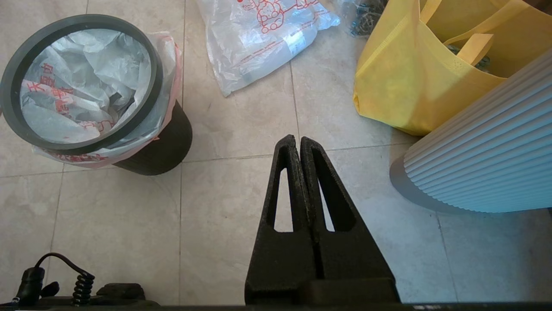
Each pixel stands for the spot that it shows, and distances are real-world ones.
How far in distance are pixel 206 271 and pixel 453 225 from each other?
22.52 inches

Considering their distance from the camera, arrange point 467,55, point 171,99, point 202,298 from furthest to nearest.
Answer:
point 202,298
point 171,99
point 467,55

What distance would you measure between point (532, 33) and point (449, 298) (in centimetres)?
51.4

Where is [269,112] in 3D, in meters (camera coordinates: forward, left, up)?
(0.727, 0.019, 0.115)

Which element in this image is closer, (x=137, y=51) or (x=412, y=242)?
(x=137, y=51)

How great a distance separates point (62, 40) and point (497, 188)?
2.472 ft

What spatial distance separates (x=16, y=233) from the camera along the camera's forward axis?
2.152ft

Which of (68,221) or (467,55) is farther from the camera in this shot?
(68,221)

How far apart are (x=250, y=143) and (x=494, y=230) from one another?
1.981 feet

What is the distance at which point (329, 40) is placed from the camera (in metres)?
0.768

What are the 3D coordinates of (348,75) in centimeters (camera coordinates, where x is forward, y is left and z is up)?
(73.3, -18.9, 21.3)

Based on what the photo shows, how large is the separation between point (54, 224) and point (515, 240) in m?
1.072

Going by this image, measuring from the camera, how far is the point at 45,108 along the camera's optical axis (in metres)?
0.459

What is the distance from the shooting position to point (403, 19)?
480 millimetres

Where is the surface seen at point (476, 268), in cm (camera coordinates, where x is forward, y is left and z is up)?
(60.0, -43.9, -24.5)

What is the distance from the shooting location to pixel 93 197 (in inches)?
26.49

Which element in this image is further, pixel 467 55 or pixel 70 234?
pixel 70 234

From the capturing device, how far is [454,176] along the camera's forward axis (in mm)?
447

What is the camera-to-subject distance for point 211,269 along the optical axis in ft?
2.035

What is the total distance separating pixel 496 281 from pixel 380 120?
1.403 feet

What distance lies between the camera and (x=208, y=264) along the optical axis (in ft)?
2.043

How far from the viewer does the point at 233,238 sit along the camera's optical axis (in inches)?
25.15

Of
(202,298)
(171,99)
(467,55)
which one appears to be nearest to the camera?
(467,55)
